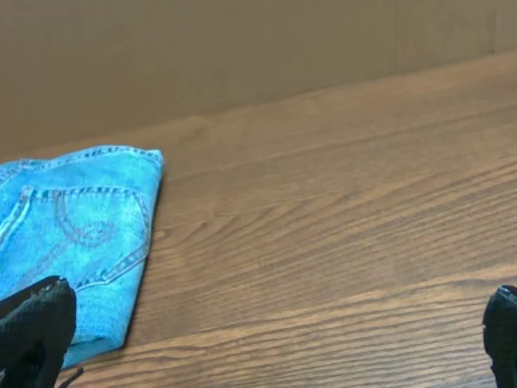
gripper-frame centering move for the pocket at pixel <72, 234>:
left by 17.3 centimetres, then down by 14.9 centimetres
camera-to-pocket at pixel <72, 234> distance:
35.7 centimetres
